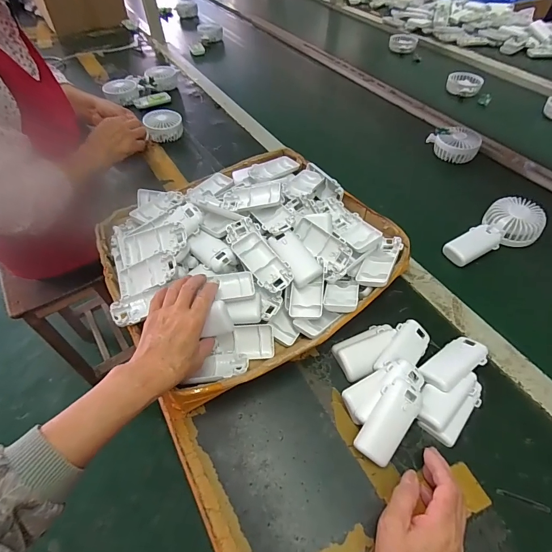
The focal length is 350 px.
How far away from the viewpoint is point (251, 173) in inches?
24.62

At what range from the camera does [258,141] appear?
817mm

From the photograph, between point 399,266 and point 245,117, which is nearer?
point 399,266

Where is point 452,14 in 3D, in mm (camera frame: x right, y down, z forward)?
(596, -883, 1184)

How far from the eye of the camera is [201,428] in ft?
1.398

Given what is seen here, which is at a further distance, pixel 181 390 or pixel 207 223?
pixel 207 223

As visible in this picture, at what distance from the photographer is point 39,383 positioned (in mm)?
1165

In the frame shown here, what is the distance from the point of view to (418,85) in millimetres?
990

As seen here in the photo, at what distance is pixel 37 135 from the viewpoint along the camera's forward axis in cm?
66.3

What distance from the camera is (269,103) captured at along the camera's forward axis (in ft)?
5.235

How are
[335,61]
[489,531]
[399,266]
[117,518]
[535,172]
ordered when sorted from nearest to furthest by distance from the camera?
[489,531] → [399,266] → [535,172] → [117,518] → [335,61]

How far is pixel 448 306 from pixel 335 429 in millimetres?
250

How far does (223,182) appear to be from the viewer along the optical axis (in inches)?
26.20

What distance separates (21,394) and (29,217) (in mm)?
860

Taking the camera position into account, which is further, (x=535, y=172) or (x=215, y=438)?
(x=535, y=172)

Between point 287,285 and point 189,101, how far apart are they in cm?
72.5

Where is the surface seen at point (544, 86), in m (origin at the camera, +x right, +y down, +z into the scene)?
(0.720, -0.507, 0.942)

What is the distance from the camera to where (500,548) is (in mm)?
345

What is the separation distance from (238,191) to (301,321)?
0.243 meters

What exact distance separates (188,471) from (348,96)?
162.6 cm

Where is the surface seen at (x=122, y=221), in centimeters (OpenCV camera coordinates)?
(-25.8, -9.2, 59.0)

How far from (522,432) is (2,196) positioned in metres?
0.780

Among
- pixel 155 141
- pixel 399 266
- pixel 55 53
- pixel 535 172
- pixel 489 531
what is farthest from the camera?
pixel 55 53
